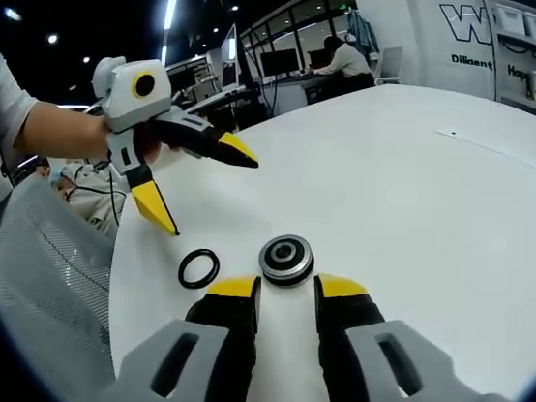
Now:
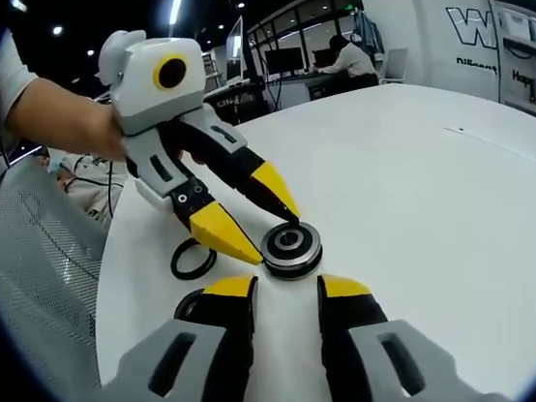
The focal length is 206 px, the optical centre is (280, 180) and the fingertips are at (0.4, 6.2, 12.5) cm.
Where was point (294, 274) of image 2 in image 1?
[289, 283]
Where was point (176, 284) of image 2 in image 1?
[184, 292]
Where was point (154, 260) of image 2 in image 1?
[163, 268]
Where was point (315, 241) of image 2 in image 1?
[307, 253]
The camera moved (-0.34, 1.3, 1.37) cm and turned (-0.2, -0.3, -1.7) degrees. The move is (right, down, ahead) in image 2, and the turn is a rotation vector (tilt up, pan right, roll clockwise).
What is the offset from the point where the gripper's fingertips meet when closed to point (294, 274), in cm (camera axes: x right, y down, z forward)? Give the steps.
Match in image 1: (289, 283)
Lens distortion: small
Without the rotation = (289, 283) rotated by (0.2, 0.3, 1.7) degrees = (287, 282)
Disparity in y = 282 − 274 = 8 px, too small to triangulate
Depth by eye ≈ 12.3 cm
Right of the camera ≈ 1.0 cm
Down from the camera ≈ 6.1 cm
Offset = (right, down, depth) − fingertips = (1.0, 6.1, 12.3) − (0.4, 6.2, 12.5) = (0.6, -0.1, -0.2) cm
Between the fingers? yes
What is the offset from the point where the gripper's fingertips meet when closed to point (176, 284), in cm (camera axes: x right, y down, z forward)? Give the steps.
Match in image 1: (184, 292)
Lens distortion: too large to triangulate
Depth by eye ≈ 13.6 cm
Right of the camera ≈ -8.4 cm
Down from the camera ≈ 8.4 cm
Offset = (right, down, depth) − fingertips = (-8.4, 8.4, 13.6) − (0.4, 6.2, 12.5) = (-8.8, 2.2, 1.1) cm
Between the fingers? no
